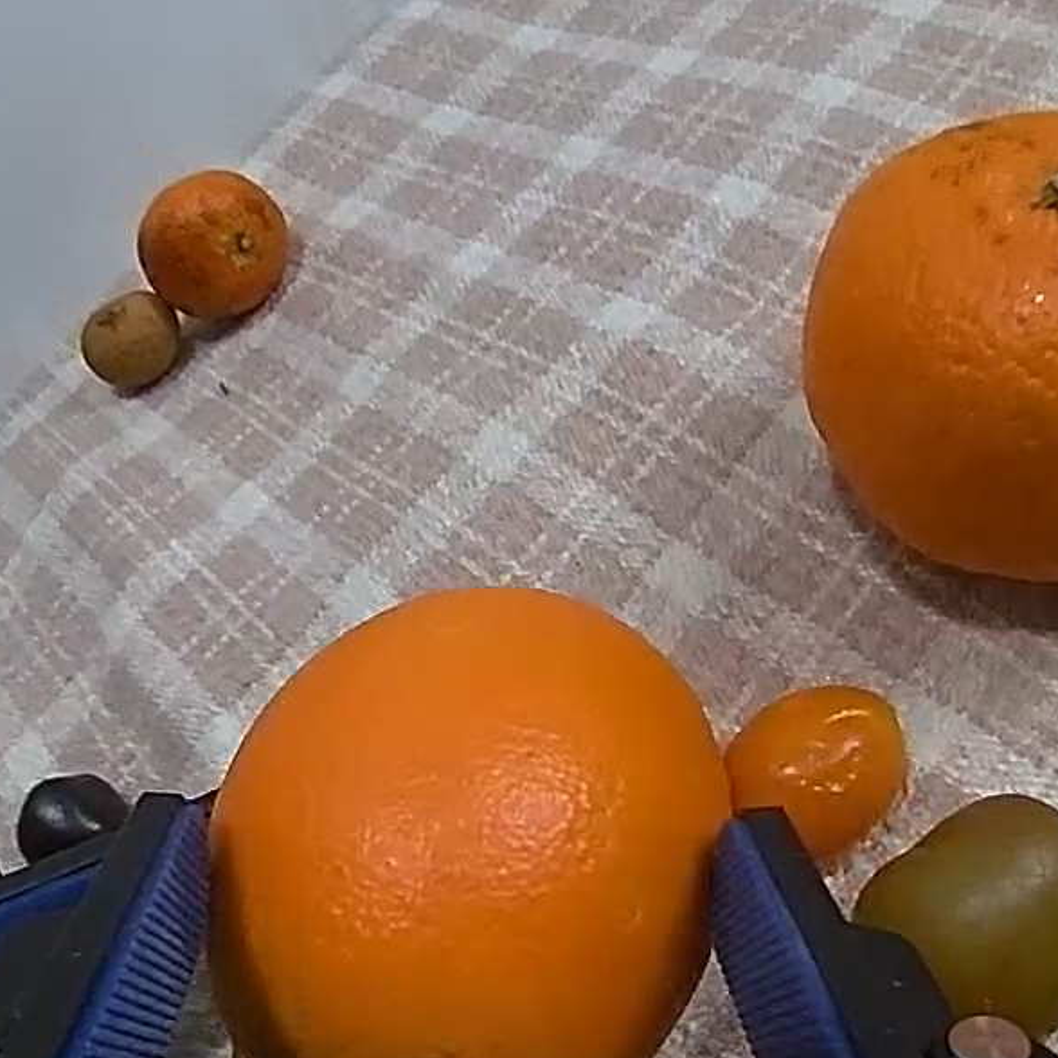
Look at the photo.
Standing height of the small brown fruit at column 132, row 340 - 2 centimeters
